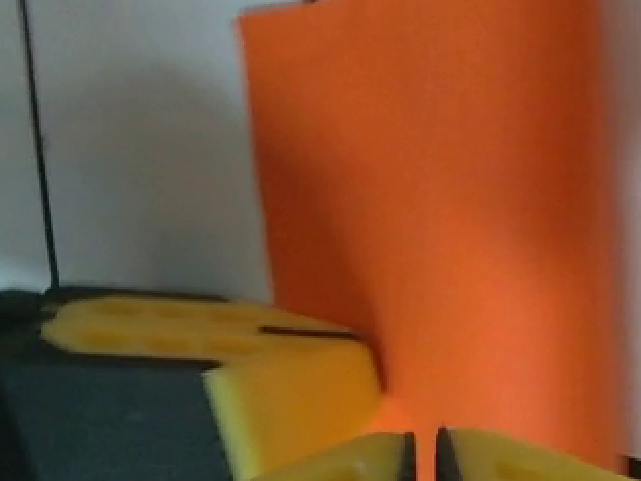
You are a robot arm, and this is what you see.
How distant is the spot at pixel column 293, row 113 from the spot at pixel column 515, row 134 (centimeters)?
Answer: 5.5
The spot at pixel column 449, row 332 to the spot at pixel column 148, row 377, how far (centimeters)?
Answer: 5.5
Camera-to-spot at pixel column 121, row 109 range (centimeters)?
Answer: 20.7
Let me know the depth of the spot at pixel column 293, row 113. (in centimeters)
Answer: 17.3
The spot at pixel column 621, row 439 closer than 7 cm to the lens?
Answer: Nope.
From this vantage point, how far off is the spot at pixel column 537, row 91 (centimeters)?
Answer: 13.1
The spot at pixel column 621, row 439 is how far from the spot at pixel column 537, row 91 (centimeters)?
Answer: 6.5
